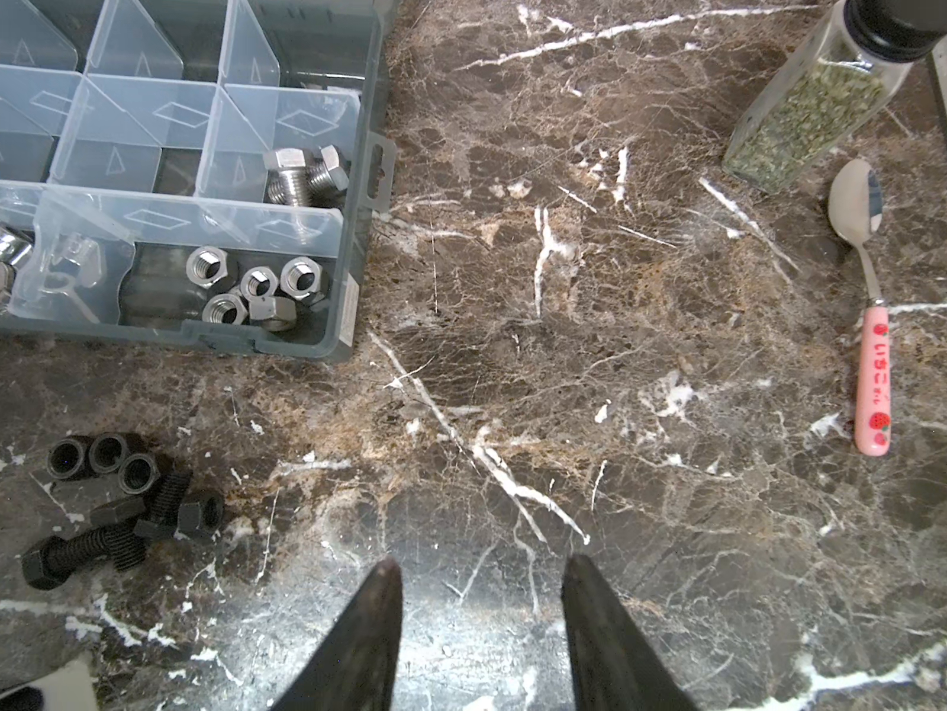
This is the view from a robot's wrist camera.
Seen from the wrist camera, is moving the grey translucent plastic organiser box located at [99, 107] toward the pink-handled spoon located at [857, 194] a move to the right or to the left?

Right

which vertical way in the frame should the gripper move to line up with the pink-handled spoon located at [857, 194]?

Up

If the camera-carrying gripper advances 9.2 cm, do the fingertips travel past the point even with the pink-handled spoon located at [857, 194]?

Nope

